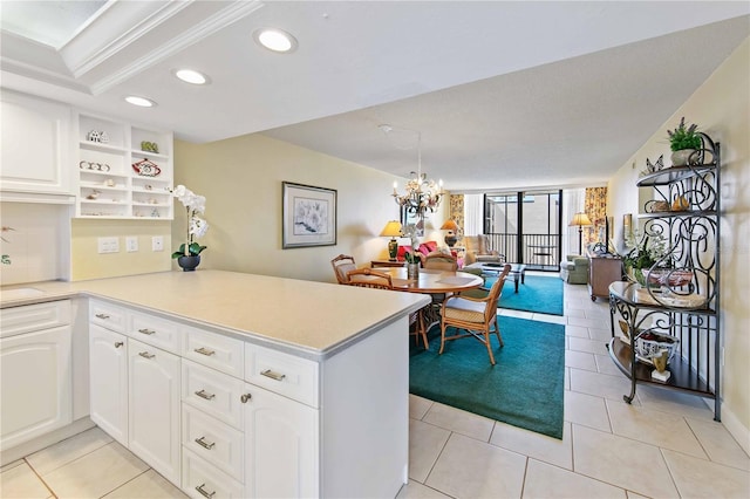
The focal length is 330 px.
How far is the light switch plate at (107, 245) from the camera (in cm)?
247.3
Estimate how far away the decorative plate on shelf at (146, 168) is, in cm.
261.5
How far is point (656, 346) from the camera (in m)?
2.474
